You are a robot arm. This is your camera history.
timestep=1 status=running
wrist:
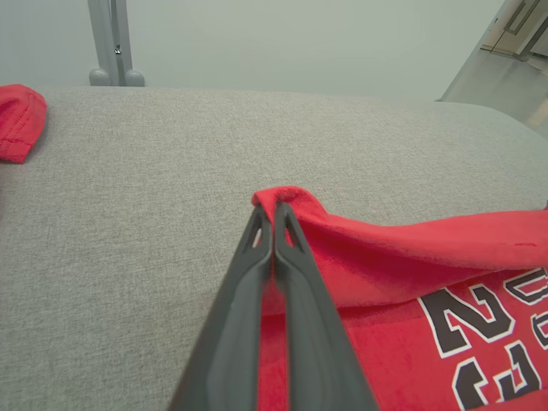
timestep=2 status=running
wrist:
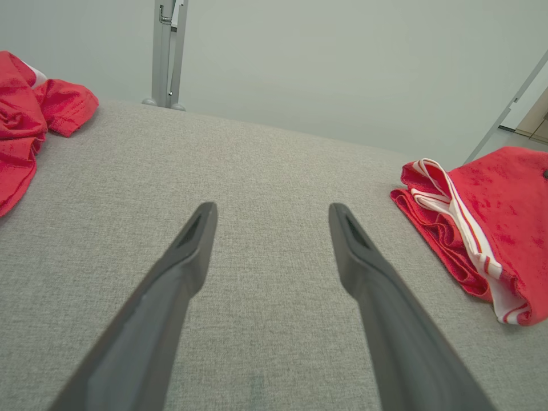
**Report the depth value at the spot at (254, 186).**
Somewhere near 27.2cm.

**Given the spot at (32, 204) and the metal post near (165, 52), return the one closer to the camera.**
Should be the spot at (32, 204).

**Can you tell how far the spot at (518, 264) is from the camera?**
Close to 25.6cm.

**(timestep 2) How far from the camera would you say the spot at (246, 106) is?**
I'd say 70.8cm.

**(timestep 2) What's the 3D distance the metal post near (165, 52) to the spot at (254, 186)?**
50.6cm or so.

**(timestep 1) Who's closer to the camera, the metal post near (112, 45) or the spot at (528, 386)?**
The spot at (528, 386), by the look of it.

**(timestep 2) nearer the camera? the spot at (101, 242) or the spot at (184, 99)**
The spot at (101, 242) is nearer the lens.

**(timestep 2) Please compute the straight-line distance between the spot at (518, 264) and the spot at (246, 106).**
roughly 62.3cm

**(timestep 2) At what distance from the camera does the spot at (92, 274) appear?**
Around 16.7cm.

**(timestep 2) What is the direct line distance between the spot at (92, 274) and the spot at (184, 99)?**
Straight line: 60.7cm.

